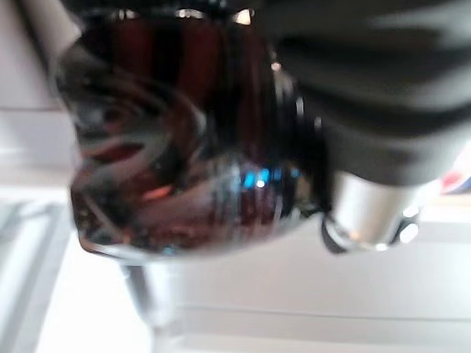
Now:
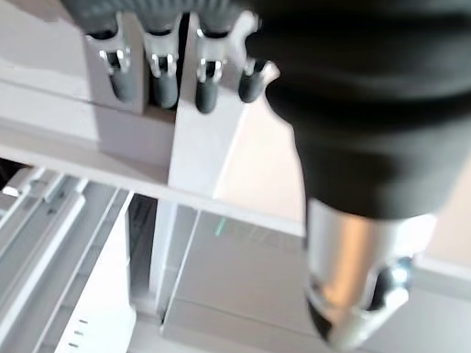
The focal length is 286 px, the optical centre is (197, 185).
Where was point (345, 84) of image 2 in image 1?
on the gripper
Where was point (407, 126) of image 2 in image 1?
on the gripper
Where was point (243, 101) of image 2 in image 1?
hidden
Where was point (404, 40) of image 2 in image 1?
on the gripper
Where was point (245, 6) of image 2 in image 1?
on the gripper
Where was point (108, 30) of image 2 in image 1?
on the gripper
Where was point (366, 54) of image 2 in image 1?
on the gripper
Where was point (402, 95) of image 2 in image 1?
on the gripper
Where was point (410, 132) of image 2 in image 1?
on the gripper
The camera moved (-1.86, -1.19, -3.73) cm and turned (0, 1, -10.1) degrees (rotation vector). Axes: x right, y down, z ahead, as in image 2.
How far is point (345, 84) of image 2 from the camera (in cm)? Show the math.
Match in image 1: it moves with the camera, so can't triangulate
Depth ≈ 5.1 cm
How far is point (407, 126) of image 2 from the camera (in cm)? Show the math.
Match in image 1: it moves with the camera, so can't triangulate
Depth ≈ 5.0 cm
